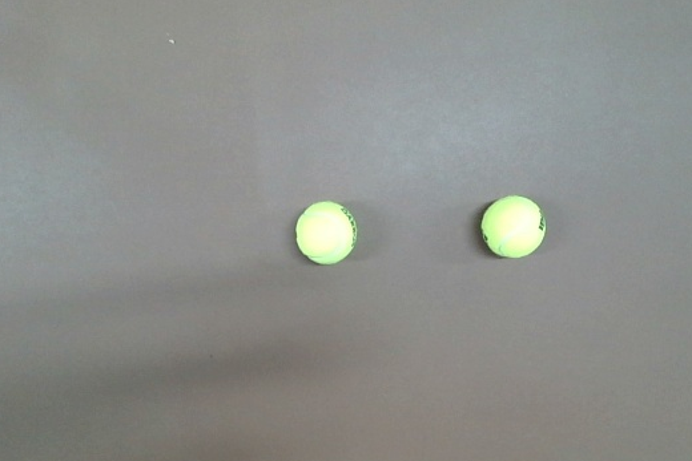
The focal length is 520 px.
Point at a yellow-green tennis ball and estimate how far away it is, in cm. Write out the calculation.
Location: (513, 222)
Endpoints: (482, 226), (544, 226)
Size in the image = 544 - 482 = 62 px
Actual size ≈ 6.5 cm
Depth = focal length × actual size / size in the image = 520 × 6.5 / 62 = 54.5 cm
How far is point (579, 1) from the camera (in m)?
0.548
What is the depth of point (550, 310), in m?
0.615
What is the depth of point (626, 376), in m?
0.630
